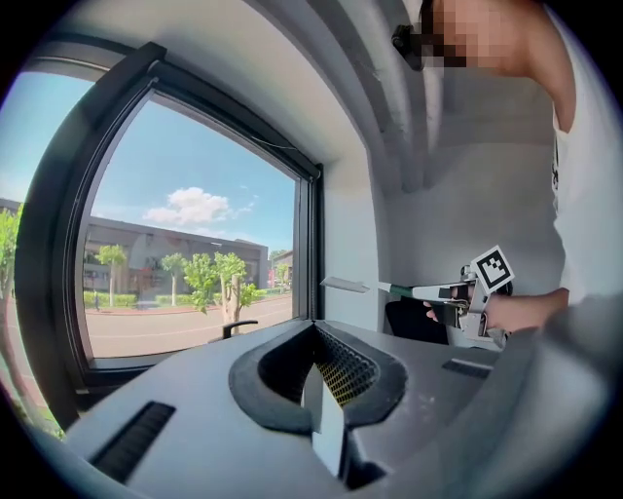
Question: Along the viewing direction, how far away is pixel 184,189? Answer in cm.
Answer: 35.6 centimeters

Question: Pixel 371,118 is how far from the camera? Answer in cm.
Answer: 66.8 centimeters

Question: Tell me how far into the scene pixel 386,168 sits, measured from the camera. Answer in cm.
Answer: 112.4 centimeters

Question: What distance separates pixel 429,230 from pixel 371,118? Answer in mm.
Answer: 1198 millimeters

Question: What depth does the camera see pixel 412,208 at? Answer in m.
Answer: 1.399 meters

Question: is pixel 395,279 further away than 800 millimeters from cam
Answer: Yes

